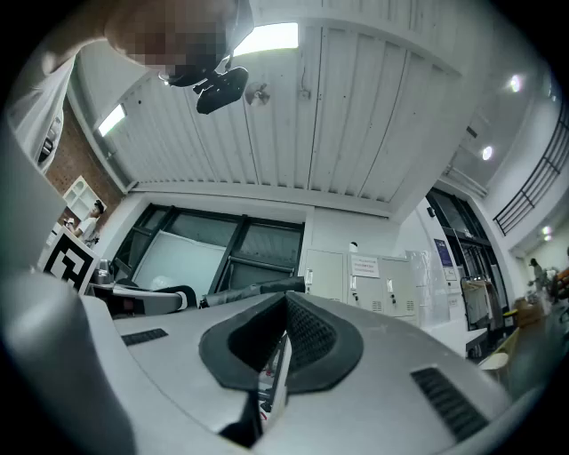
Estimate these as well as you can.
> What is the Euclidean distance between the umbrella at (259,289) and pixel (242,148)? Round it. Tell me briefly.
My estimate is 1.7 m.
> Give the depth of pixel (242,148) relative to the camera. Round it. Tell me briefly.
About 1.5 m from the camera.
> which of the umbrella at (259,289) and pixel (203,166) does the camera see from farther away
Tell me briefly.
pixel (203,166)
> is pixel (212,160) closer than 3 m to the camera
Yes.
> Check which of pixel (172,220) and pixel (386,192) is farther from the camera. Tell me briefly.
The farther one is pixel (172,220).
